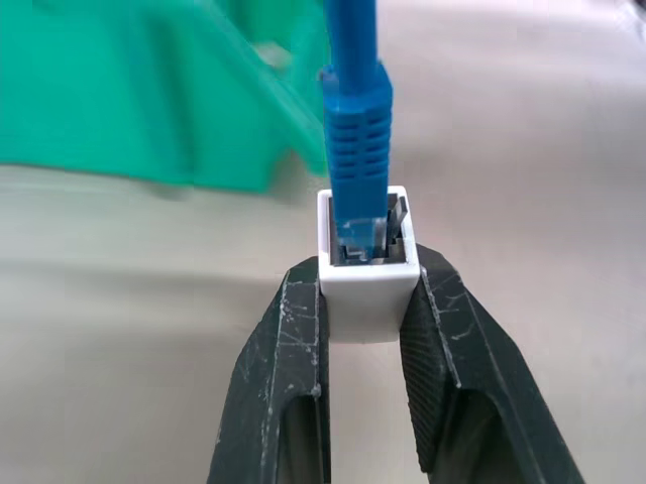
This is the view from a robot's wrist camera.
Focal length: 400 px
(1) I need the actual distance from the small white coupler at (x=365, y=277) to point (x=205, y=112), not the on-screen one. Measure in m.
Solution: 0.088 m.
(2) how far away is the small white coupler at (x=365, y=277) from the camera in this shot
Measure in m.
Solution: 0.073 m.
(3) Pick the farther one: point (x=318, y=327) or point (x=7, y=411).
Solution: Point (x=7, y=411).
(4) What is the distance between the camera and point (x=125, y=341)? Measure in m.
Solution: 0.117 m.
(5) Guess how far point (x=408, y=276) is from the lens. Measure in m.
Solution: 0.073 m.
